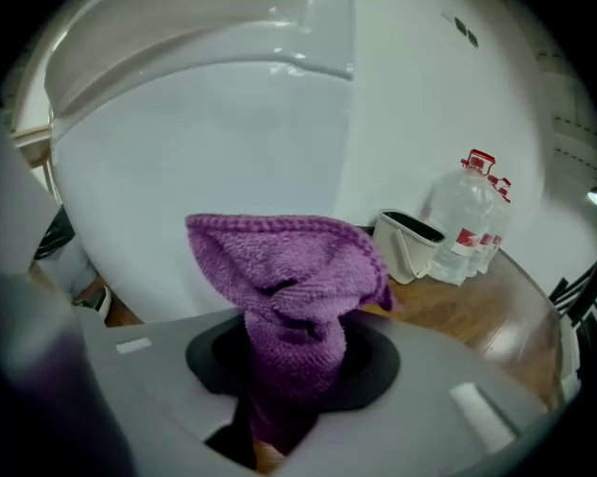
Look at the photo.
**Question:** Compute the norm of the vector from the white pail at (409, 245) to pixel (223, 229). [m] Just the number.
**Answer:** 0.497

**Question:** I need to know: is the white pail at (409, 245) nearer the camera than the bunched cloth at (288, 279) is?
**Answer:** Nope.

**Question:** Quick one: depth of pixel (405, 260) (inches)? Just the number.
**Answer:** 15.7

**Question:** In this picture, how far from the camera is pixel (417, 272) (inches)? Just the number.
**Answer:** 16.1

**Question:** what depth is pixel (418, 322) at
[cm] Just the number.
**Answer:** 31.3

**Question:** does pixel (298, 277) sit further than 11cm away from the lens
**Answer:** Nope.

